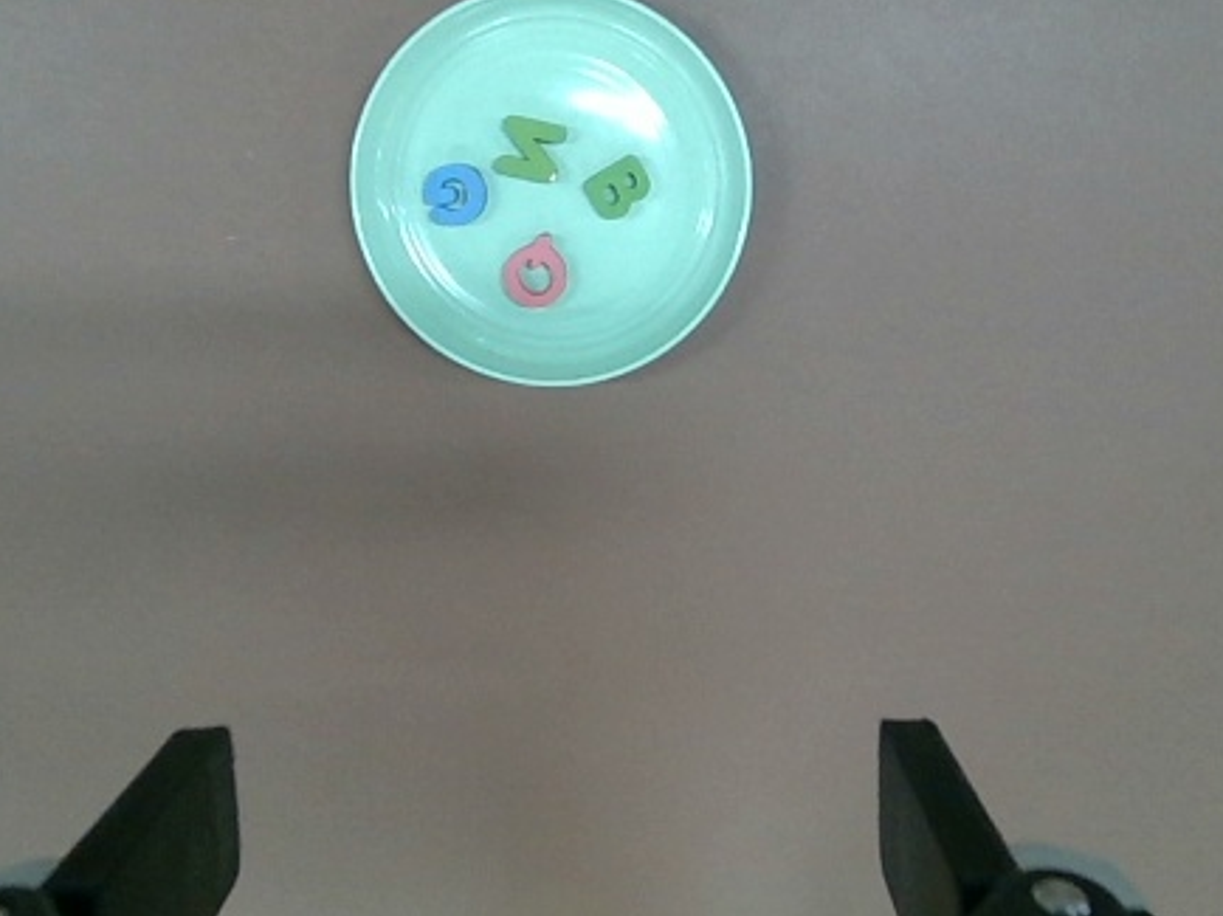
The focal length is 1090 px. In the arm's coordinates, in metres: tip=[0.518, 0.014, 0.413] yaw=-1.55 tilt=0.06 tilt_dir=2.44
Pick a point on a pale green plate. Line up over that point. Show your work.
Pale green plate: at (666, 269)
Going straight down, the gripper lands at: (633, 333)
Offset right in the image ≈ 0.018 m
Offset up in the image ≈ 0.032 m
Image right, in the arm's axes = (cos(yaw), sin(yaw)) = (cos(-1.55), sin(-1.55)) = (0.021, -1.000)
Image up, in the arm's axes = (-sin(yaw), cos(yaw)) = (1.000, 0.021)
Move = offset right · image right + offset up · image up = 0.018 · (0.021, -1.000) + 0.032 · (1.000, 0.021) = (0.032, -0.017) m
Target = tip + move = (0.518, 0.014) + (0.032, -0.017) = (0.550, -0.003) m
Length of the move = √(0.032² + (-0.017)²) = 0.036 m
Lined up before moving (within 0.02 m)? 0.036 ≥ 0.02, so no
